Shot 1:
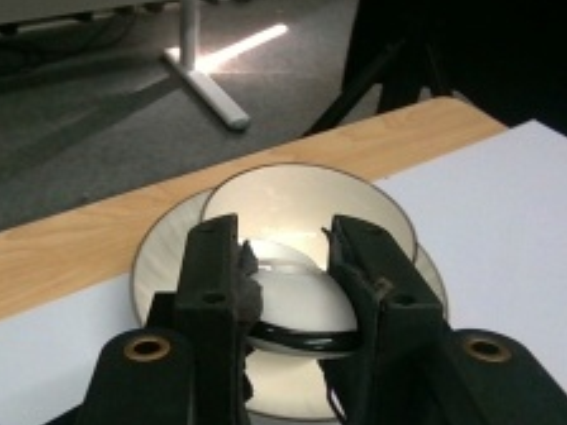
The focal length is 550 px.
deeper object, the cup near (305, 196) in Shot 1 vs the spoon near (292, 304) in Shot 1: the cup
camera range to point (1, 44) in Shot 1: 190.4 cm
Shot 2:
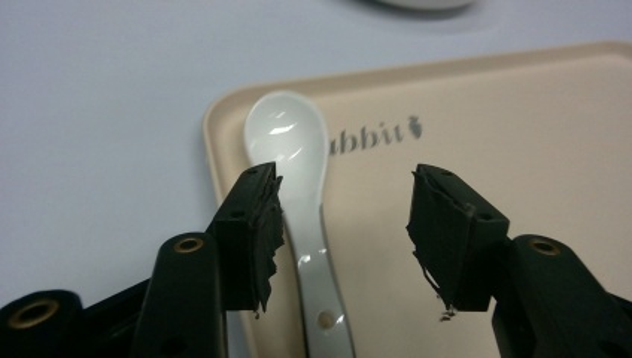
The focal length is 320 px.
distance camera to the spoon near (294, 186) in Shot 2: 16.1 cm
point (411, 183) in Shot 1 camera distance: 46.1 cm
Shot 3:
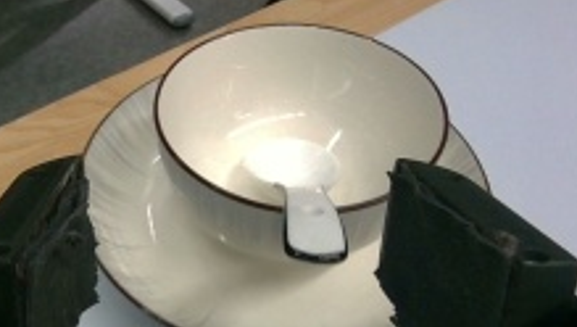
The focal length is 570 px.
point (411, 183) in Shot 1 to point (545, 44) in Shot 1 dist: 82.5 cm
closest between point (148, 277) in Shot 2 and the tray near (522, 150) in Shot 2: point (148, 277) in Shot 2
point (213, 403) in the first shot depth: 7.8 cm
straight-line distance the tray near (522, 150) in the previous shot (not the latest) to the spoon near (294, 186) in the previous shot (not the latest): 14.7 cm
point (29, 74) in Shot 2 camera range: 20.4 cm
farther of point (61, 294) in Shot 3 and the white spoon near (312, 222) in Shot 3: the white spoon near (312, 222) in Shot 3
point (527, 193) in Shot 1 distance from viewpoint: 47.2 cm
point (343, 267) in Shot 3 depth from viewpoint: 25.4 cm
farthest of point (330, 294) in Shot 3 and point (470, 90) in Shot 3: point (470, 90) in Shot 3
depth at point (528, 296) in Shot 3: 7.6 cm
